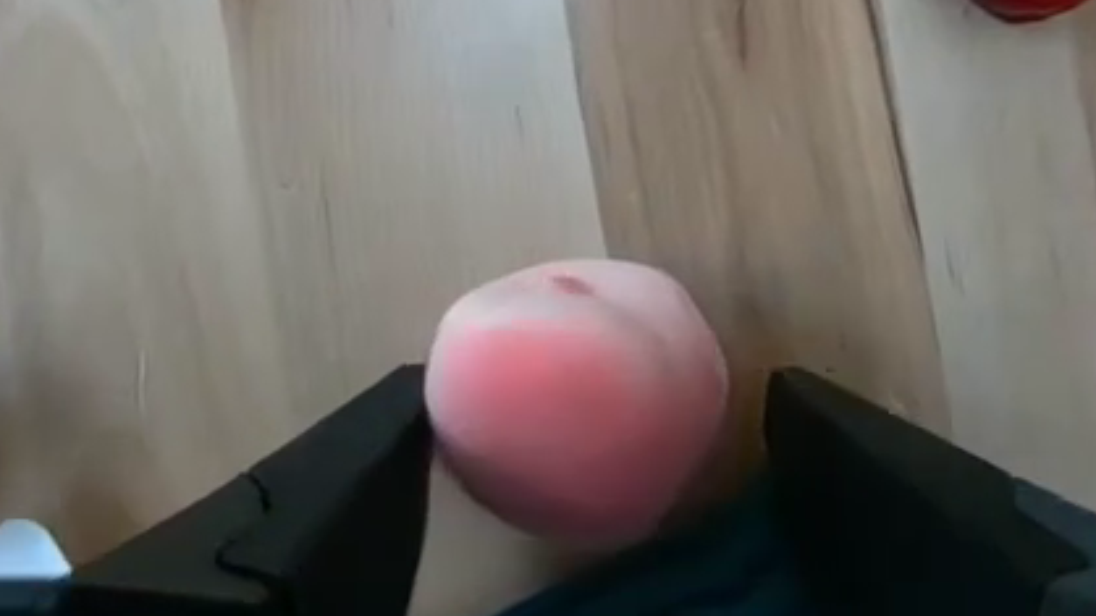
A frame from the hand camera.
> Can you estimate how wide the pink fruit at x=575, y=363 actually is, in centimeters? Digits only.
3.4
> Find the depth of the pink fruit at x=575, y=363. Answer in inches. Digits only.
3.5
